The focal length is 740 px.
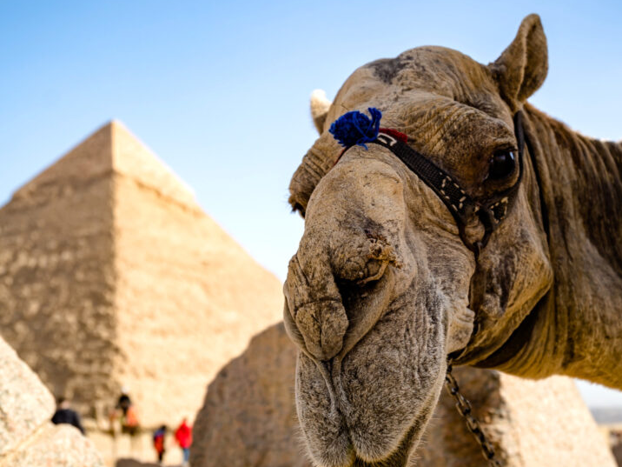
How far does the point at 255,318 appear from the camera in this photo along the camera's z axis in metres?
78.3

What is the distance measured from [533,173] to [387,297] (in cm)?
130

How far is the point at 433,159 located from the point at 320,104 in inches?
50.7

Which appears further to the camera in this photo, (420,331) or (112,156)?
(112,156)

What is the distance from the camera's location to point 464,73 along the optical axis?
116 inches

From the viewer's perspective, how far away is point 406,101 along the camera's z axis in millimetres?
2644

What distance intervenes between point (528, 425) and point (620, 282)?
2074mm

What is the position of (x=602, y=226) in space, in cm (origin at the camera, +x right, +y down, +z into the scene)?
(123, -3, 309)

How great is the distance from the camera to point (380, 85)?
2835 millimetres

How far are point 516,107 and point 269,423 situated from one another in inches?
147

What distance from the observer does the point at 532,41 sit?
2.99m

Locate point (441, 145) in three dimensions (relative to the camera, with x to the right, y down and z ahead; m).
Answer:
(0.44, -0.30, 2.49)

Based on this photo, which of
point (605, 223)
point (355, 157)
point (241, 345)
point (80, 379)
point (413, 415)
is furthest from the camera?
point (241, 345)

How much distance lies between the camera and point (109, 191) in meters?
72.9

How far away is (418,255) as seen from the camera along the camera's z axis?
2.17 meters

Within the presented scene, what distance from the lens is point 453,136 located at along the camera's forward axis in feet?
8.18

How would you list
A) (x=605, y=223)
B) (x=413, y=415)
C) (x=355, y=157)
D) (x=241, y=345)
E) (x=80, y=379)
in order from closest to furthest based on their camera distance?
1. (x=413, y=415)
2. (x=355, y=157)
3. (x=605, y=223)
4. (x=80, y=379)
5. (x=241, y=345)

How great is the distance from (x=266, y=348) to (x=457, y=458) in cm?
211

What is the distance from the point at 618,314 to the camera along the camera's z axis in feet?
9.15

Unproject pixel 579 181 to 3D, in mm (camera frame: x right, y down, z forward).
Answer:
(1166, -226, 3178)

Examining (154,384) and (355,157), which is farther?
(154,384)

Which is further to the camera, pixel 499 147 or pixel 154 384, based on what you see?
pixel 154 384

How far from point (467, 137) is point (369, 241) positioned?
0.73 meters
